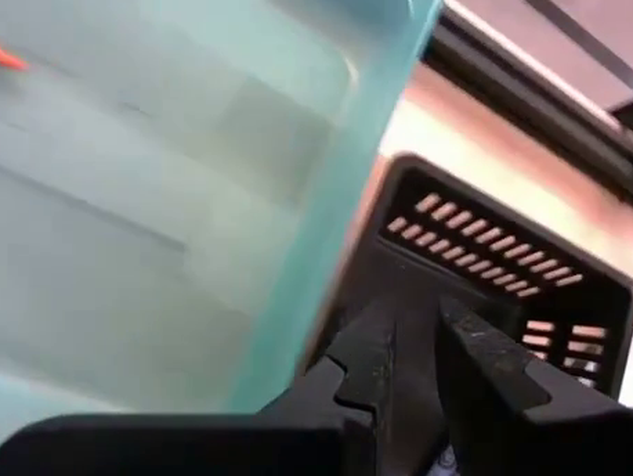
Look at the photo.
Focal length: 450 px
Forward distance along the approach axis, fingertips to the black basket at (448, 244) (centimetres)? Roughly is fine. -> 8
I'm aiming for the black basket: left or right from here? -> right
